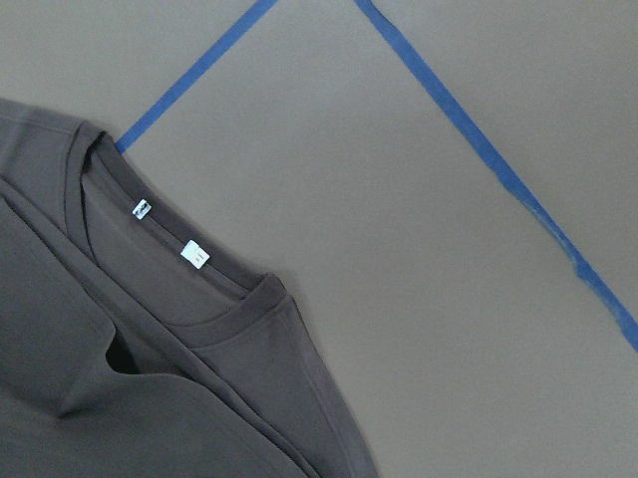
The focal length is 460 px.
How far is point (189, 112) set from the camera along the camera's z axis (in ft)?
1.071

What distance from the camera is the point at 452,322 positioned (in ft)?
0.943

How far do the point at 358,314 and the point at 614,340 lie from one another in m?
0.149

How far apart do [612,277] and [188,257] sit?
0.884ft

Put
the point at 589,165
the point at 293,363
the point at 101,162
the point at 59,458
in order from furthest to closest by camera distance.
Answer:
the point at 59,458, the point at 101,162, the point at 293,363, the point at 589,165

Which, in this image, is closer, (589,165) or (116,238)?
(589,165)

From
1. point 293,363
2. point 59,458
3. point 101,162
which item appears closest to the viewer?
point 293,363

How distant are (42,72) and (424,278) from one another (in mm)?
324

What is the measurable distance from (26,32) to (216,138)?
0.181 metres

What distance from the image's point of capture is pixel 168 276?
1.099 feet

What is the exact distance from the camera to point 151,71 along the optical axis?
332mm

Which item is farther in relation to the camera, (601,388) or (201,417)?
(201,417)

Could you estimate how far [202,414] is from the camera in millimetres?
334

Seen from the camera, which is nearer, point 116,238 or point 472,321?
point 472,321

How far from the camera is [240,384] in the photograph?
1.069 ft

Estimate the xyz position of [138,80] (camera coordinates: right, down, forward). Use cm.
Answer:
(-13.2, -11.5, 33.5)

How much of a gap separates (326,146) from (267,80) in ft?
0.202

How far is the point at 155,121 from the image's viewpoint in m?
0.333

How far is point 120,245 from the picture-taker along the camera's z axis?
34.2 cm

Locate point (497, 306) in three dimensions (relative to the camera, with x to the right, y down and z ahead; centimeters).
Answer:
(10.8, 4.2, 28.0)

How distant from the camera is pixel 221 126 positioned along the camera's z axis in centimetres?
32.1

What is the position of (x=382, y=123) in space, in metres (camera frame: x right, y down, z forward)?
(0.039, -0.072, 0.293)

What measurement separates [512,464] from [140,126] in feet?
1.106
